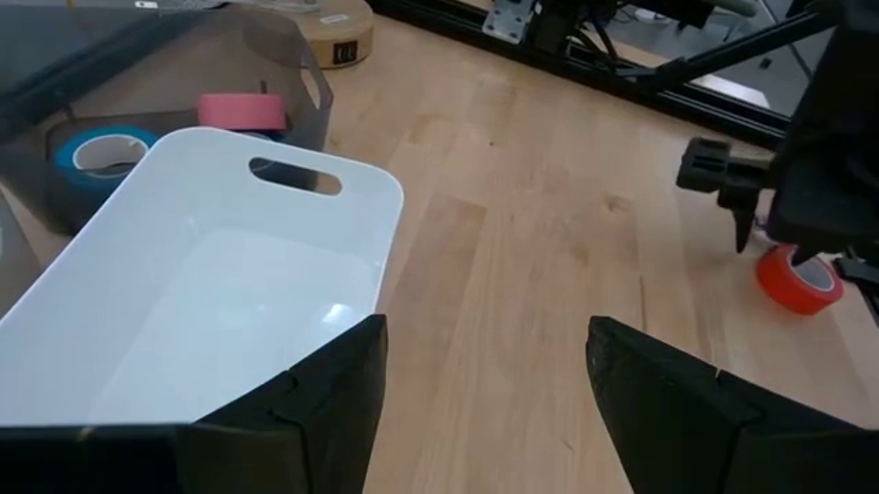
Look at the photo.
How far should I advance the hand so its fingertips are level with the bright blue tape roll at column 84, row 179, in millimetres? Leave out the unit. 178
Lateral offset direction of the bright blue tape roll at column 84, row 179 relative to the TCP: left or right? left
